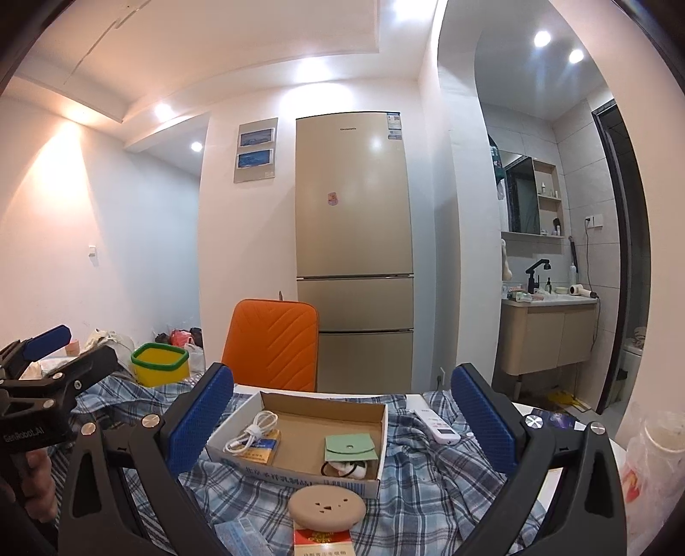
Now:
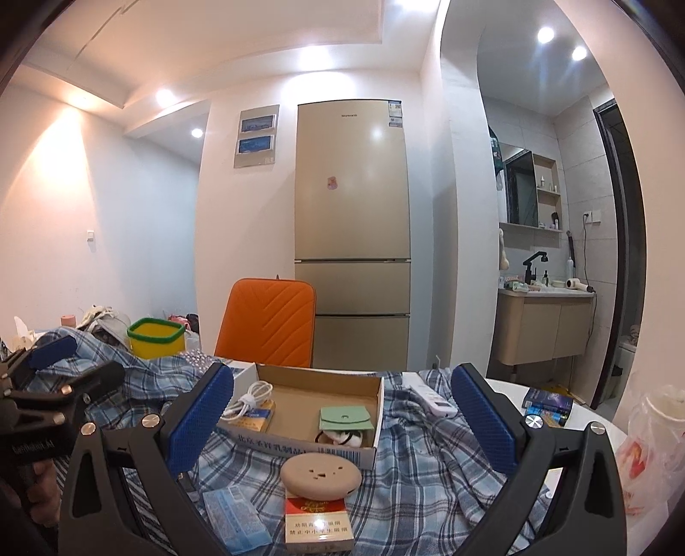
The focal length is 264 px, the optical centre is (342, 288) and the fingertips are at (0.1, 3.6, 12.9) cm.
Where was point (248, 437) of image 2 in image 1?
[255, 469]
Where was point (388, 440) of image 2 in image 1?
[392, 468]
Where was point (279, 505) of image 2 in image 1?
[288, 535]
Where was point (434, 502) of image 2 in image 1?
[435, 530]
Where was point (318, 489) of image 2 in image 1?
[324, 521]
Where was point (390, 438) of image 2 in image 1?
[394, 466]
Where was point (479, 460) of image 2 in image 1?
[480, 488]
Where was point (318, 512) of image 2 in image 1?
[325, 542]
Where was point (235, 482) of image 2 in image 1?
[244, 513]
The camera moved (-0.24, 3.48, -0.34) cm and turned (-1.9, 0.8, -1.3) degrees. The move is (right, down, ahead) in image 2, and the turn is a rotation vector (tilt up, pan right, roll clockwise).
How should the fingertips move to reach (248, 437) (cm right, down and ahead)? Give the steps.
Match in image 1: (255, 469)
Lens distortion: too large to triangulate
Estimated depth ≈ 27.4 cm
Right of the camera ≈ -11.7 cm
Down from the camera ≈ 18.5 cm
From the fingertips = (right, down, depth) - fingertips = (-11.7, 18.5, 27.4) - (0.1, 3.6, 12.9) = (-11.8, 14.9, 14.5) cm
If I closed now, would that point be between the fingertips? no
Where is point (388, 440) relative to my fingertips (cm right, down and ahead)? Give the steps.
Match in image 1: (392, 468)
Lens distortion: too large to triangulate
Estimated depth ≈ 31.2 cm
Right of the camera ≈ 6.2 cm
Down from the camera ≈ 20.7 cm
From the fingertips = (right, down, depth) - fingertips = (6.2, 20.7, 31.2) - (0.1, 3.6, 12.9) = (6.1, 17.1, 18.3) cm
If I closed now, would that point be between the fingertips? no
